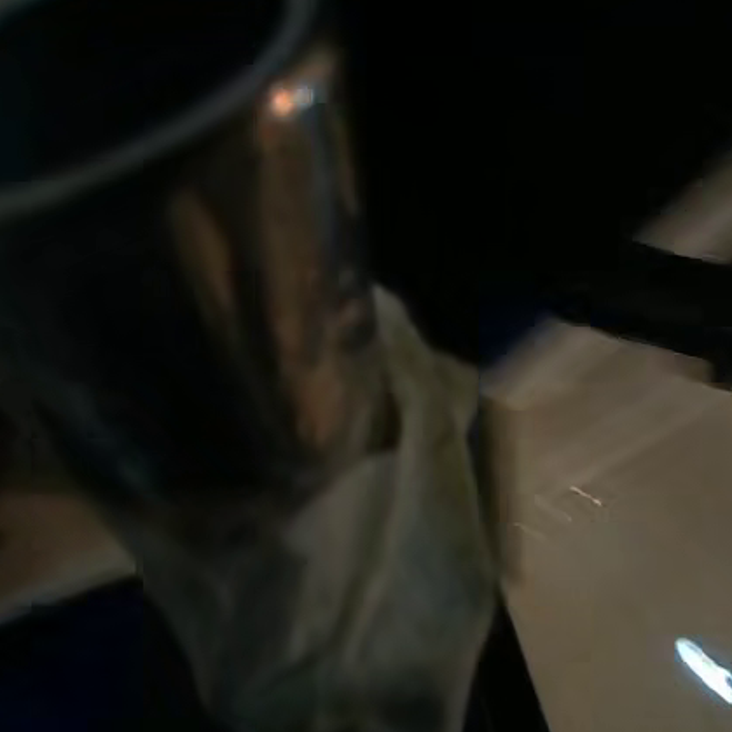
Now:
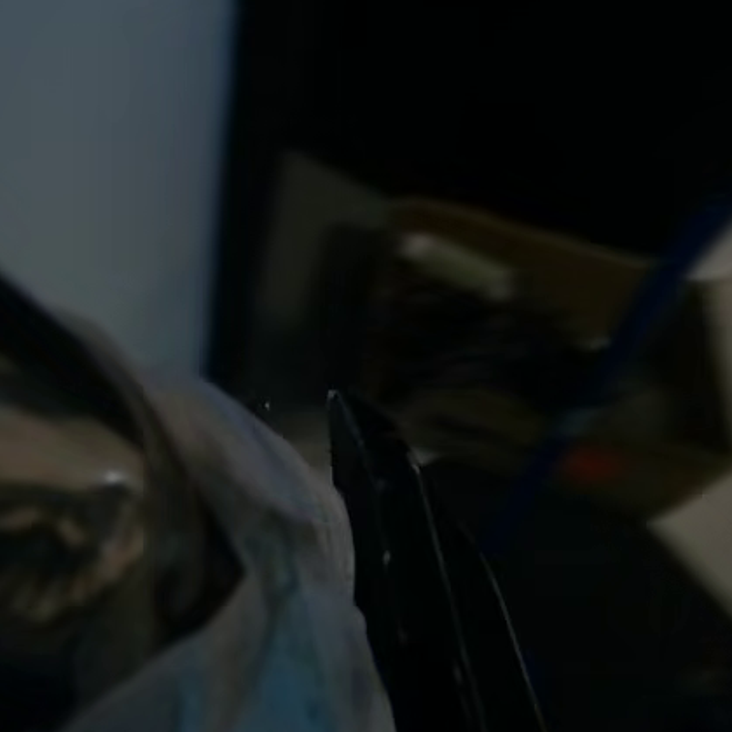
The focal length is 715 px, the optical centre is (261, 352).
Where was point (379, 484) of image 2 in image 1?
on the gripper
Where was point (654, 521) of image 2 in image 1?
hidden
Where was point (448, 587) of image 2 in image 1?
on the gripper
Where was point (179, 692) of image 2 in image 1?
on the gripper
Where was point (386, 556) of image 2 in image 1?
on the gripper
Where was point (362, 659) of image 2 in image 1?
on the gripper
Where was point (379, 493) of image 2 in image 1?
on the gripper
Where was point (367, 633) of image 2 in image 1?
on the gripper
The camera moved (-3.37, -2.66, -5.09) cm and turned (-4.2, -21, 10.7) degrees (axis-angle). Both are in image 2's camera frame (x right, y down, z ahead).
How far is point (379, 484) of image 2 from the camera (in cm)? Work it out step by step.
Same point in image 1: it moves with the camera, so can't triangulate
Depth ≈ 8.2 cm
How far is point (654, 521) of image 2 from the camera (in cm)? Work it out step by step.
Same point in image 1: hidden, so can't triangulate
Depth ≈ 90.1 cm
